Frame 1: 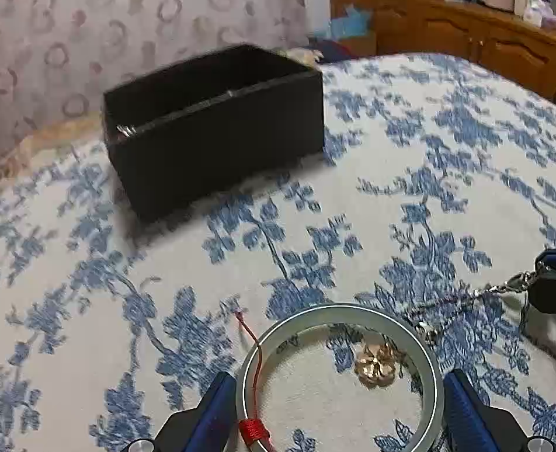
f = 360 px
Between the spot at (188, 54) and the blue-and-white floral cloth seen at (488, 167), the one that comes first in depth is the blue-and-white floral cloth seen at (488, 167).
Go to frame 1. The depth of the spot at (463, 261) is 15.3 cm.
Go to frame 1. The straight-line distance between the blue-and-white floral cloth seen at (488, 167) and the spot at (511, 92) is 18.6 cm.
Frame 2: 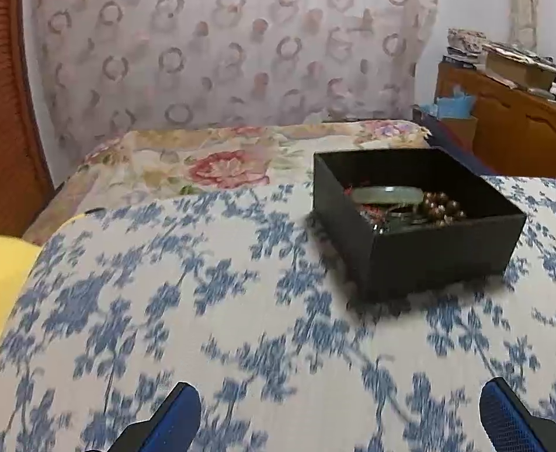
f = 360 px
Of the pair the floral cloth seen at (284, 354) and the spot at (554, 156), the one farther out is the spot at (554, 156).
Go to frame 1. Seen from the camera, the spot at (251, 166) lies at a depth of 21.8 cm.
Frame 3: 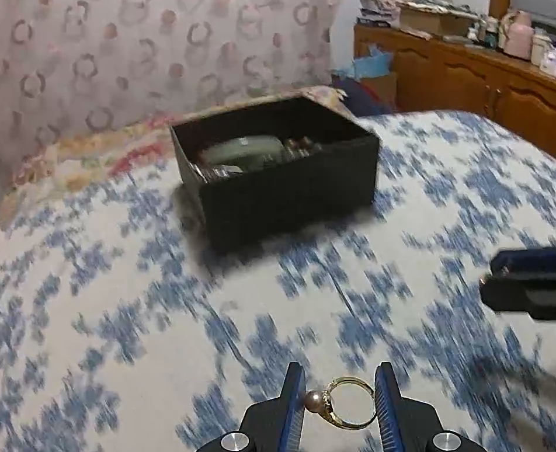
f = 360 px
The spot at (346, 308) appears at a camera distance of 19.3 cm.
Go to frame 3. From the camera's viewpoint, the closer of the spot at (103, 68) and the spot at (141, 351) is the spot at (141, 351).
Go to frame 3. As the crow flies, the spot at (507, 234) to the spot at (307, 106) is 20.8 cm.
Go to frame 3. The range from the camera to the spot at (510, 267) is 13.5 cm.
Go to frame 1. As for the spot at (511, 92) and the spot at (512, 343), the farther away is the spot at (511, 92).
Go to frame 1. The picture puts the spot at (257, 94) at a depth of 19.0 cm.
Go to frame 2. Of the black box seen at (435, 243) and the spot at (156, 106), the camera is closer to the black box seen at (435, 243).
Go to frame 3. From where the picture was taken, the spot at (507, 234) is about 23.3 cm away.
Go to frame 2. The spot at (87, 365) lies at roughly 19.6 cm from the camera.
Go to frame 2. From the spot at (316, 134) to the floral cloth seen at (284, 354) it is 121.1 cm.
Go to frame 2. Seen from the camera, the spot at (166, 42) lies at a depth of 172.3 cm.
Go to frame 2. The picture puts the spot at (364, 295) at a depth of 22.9 cm.
